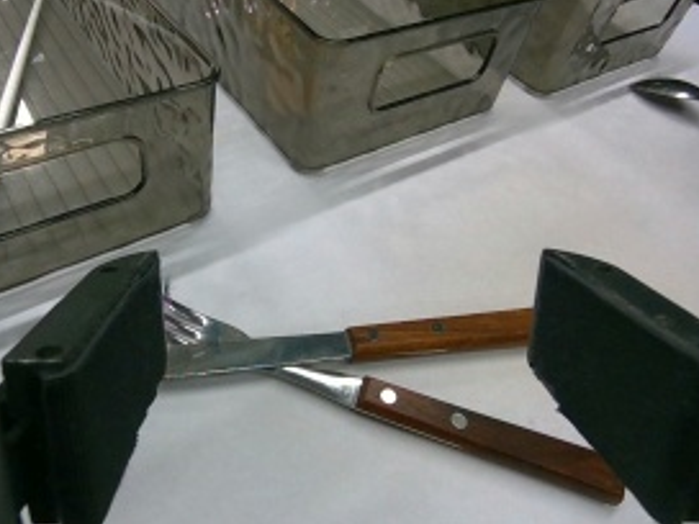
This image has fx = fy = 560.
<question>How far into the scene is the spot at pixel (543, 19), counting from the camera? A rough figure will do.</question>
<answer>About 351 millimetres.</answer>
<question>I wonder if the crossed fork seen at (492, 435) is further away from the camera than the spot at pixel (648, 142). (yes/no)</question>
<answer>No.</answer>
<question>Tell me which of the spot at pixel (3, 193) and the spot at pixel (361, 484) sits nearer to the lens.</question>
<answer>The spot at pixel (361, 484).</answer>
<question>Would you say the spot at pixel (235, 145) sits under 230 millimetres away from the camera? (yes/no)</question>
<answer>No.</answer>
